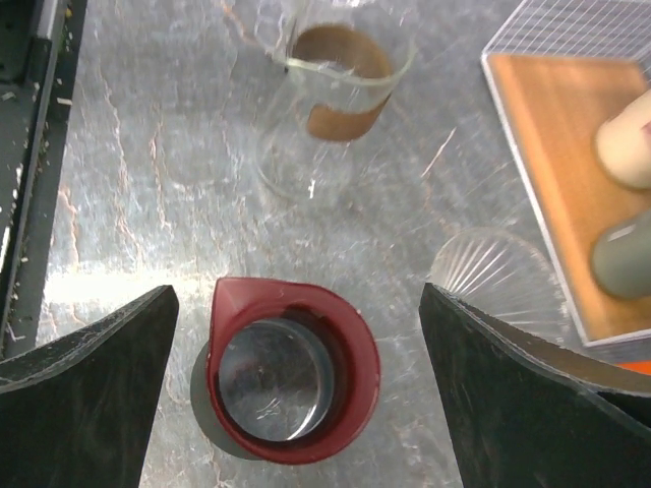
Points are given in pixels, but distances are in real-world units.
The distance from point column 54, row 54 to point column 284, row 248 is 24.9 centimetres.
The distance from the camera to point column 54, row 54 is 34.6 centimetres.
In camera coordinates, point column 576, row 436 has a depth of 6.8 centimetres.
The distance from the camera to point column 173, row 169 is 33.5 centimetres.
